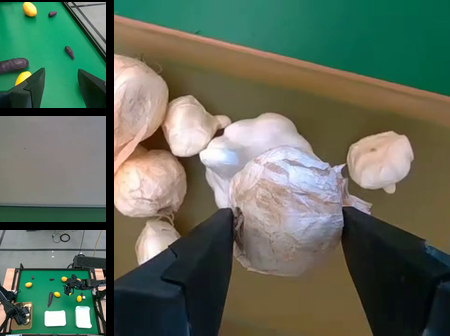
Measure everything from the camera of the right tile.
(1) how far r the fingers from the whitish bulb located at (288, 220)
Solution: 0.4 inches from the fingertips.
